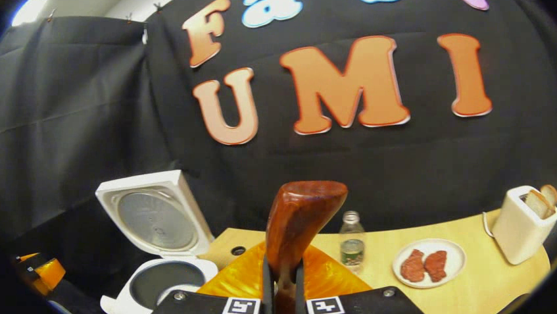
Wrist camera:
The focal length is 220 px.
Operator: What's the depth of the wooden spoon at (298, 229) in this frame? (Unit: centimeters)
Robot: 8.5 centimeters
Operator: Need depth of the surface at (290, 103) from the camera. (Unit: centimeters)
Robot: 68.6 centimeters
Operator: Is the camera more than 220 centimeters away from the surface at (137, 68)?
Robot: no
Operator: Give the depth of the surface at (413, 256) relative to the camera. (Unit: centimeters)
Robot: 42.3 centimeters
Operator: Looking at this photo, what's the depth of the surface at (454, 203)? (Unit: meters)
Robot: 0.554 meters
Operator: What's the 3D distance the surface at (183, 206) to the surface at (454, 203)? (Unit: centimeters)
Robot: 85.0 centimeters
